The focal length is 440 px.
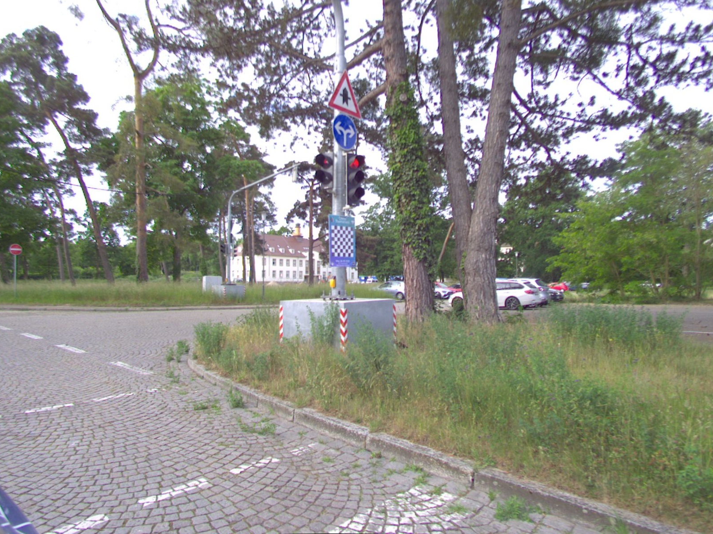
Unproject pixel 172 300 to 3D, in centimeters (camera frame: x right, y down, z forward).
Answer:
(-1031, 184, 2454)

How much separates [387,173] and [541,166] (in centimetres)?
583

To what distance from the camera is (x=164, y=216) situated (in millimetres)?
25425

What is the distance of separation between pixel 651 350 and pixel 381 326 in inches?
159

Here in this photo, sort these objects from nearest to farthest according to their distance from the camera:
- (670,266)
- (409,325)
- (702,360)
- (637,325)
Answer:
(702,360)
(637,325)
(409,325)
(670,266)

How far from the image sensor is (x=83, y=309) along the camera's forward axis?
23094 mm

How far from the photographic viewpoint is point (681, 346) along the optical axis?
6.85 m

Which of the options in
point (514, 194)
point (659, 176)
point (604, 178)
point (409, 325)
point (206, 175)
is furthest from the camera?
point (206, 175)

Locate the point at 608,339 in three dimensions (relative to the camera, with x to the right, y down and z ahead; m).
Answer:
(3.93, 1.11, 7.15)

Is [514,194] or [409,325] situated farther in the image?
[514,194]

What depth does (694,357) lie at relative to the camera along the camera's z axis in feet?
22.0

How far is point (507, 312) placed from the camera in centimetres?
1059

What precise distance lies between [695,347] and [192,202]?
35.7m

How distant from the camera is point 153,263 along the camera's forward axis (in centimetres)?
3571

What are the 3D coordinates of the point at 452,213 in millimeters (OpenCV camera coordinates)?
(2253, -1232, 10632)

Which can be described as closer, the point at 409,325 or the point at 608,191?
the point at 409,325

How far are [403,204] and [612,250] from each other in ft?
80.3

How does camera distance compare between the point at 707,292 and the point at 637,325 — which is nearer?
the point at 637,325

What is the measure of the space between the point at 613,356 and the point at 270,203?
6069 centimetres

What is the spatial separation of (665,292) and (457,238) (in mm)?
20147

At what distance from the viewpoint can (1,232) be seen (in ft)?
98.5

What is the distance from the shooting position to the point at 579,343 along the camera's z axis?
294 inches

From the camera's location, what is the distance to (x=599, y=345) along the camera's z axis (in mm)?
7142
